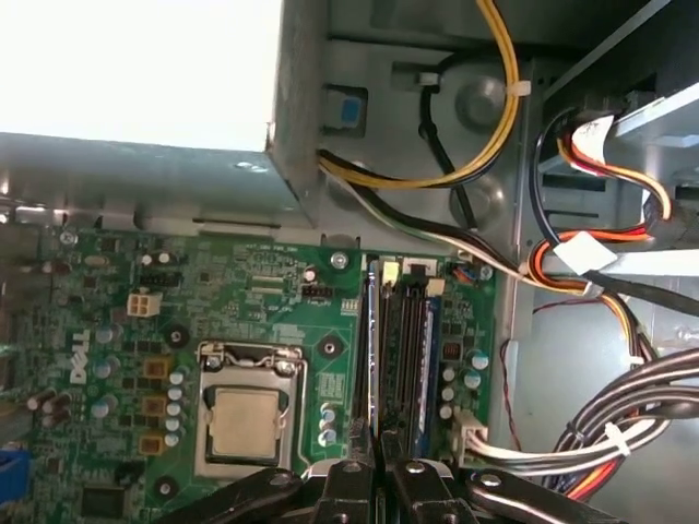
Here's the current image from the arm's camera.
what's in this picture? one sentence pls It's a view into an open desktop computer, showing its green board, memory slots, metal casing and colored cables, with a black gripper at the bottom.
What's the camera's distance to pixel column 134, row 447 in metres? 0.211
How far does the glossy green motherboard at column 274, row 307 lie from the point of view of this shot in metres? 0.214
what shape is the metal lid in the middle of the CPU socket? It's roughly square.
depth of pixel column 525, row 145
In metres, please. 0.224
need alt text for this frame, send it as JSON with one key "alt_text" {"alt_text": "Open computer case with a green circuit board, bundled cables and a dark gripper at the bottom edge"}
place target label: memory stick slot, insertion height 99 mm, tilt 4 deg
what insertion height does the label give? 99 mm
